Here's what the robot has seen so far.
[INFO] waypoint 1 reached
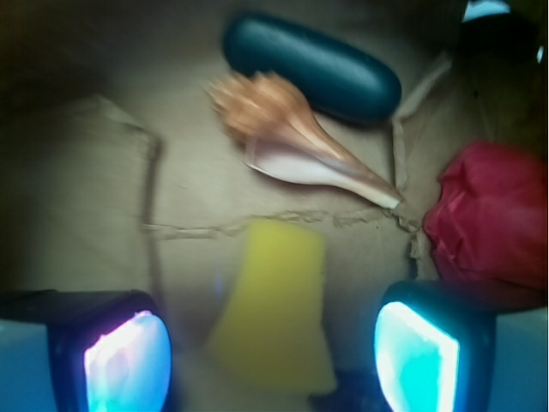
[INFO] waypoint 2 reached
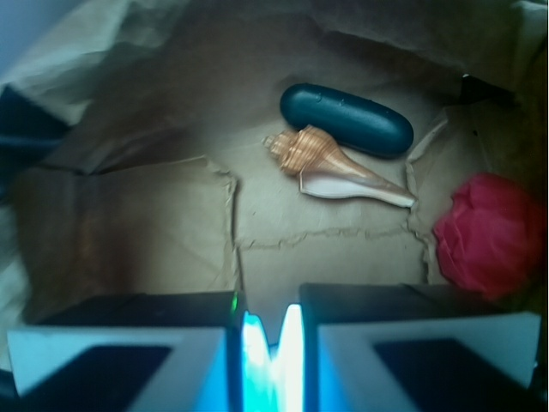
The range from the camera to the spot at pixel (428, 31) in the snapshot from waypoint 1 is 12 centimeters.
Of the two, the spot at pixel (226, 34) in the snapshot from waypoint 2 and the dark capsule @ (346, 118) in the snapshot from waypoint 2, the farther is the dark capsule @ (346, 118) in the snapshot from waypoint 2.
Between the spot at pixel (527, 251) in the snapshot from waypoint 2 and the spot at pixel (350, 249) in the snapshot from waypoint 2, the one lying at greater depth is the spot at pixel (350, 249) in the snapshot from waypoint 2.
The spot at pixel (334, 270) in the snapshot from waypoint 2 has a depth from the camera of 17 centimeters.
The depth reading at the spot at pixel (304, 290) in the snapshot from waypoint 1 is 9 centimeters.
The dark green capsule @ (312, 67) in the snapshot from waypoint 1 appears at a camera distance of 11 centimeters.
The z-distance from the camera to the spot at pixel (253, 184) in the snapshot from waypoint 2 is 17 centimeters.
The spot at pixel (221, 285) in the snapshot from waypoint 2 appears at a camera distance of 17 centimeters.
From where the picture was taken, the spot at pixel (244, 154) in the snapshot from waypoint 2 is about 17 centimeters away.
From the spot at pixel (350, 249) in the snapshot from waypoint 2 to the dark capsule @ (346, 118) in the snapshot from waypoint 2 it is 7 centimeters.
